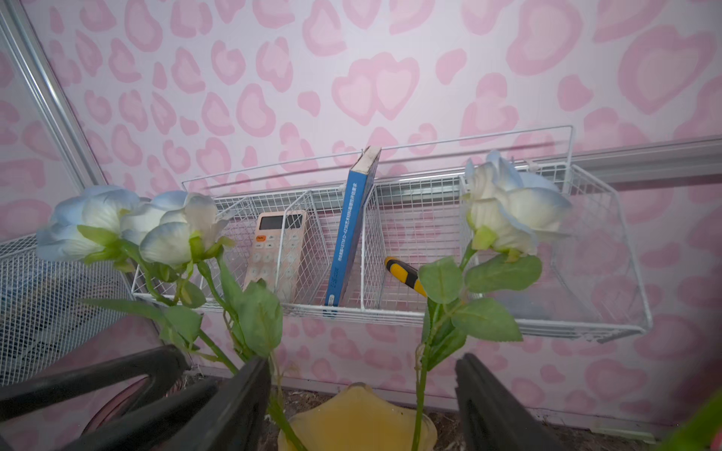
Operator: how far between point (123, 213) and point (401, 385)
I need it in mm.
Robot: approximately 514 mm
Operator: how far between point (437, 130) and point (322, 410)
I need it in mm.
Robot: approximately 348 mm
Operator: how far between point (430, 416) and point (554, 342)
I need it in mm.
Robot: approximately 233 mm
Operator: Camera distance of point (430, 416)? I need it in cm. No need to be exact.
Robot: approximately 44 cm
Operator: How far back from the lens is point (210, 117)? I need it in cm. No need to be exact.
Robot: approximately 44 cm
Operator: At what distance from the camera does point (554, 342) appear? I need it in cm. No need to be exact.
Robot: approximately 39 cm
